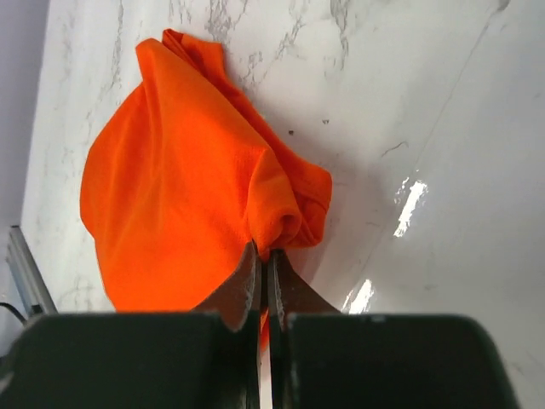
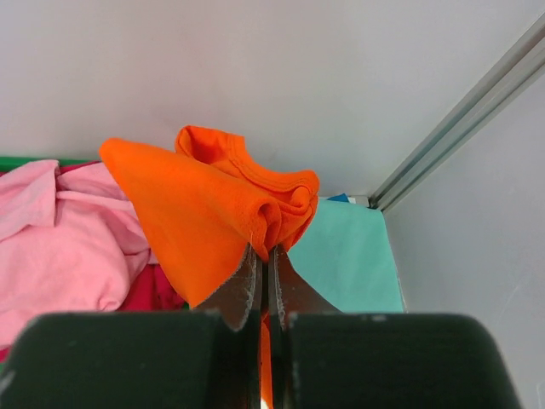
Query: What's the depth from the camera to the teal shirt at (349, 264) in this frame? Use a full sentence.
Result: From the lens, the teal shirt at (349, 264) is about 44.7 centimeters away.
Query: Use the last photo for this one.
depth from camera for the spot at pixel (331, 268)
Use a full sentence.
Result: Seen from the camera, the spot at pixel (331, 268) lies at a depth of 43.5 centimeters.
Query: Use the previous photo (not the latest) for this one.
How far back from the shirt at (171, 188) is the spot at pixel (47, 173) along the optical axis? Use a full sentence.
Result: Taking the shirt at (171, 188) as the reference, the spot at pixel (47, 173) is farther away by 27.9 centimeters.
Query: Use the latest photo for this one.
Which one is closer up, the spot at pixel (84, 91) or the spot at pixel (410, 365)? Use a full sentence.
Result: In the comparison between the spot at pixel (84, 91) and the spot at pixel (410, 365), the closer to the camera is the spot at pixel (410, 365).
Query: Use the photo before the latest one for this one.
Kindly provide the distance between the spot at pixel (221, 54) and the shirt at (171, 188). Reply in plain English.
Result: Straight-line distance, the spot at pixel (221, 54) to the shirt at (171, 188): 9.6 centimeters.
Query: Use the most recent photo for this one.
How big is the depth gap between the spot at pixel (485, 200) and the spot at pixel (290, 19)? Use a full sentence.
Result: Subtracting the depth of the spot at pixel (290, 19) from that of the spot at pixel (485, 200) gives 10.1 centimeters.
